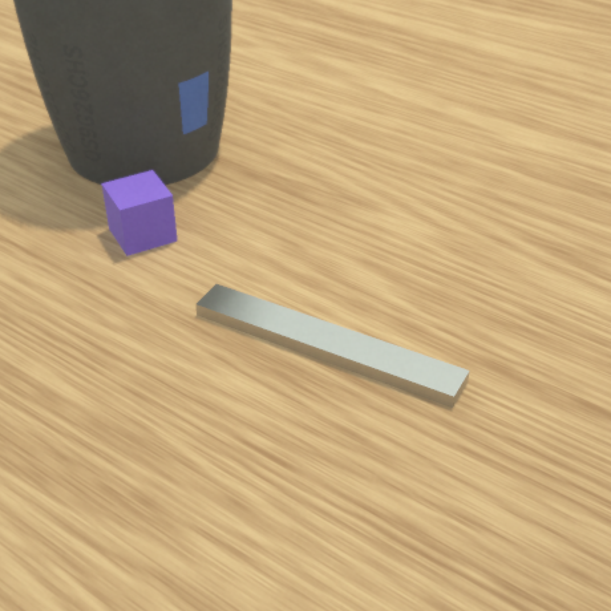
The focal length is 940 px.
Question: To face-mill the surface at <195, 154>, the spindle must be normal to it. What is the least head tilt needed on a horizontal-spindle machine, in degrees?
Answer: 12 degrees

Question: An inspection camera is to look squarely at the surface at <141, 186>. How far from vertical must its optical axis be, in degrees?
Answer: 0 degrees

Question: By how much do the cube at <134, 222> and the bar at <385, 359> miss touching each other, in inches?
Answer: 1.5 inches

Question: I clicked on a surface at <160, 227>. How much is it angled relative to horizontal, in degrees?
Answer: 90 degrees

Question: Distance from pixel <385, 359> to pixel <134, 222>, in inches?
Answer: 4.5 inches

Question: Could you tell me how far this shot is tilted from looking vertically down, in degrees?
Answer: 51 degrees

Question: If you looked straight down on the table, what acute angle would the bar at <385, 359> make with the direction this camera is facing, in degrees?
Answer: 62 degrees

